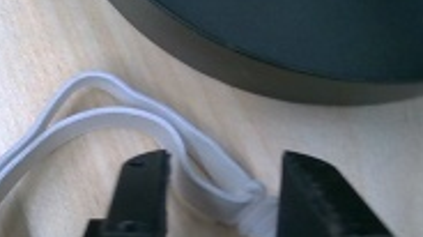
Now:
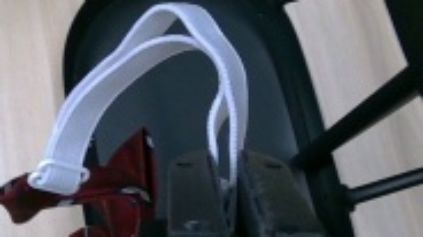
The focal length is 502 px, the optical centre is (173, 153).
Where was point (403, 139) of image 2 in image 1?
out of view
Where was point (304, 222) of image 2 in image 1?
on the gripper
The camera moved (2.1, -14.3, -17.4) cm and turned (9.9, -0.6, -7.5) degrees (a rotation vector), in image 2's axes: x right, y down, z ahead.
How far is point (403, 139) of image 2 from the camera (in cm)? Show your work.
Match in image 1: out of view, so can't triangulate
Depth by eye ≈ 34.8 cm
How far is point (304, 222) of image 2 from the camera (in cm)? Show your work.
Match in image 1: it moves with the camera, so can't triangulate
Depth by eye ≈ 7.8 cm
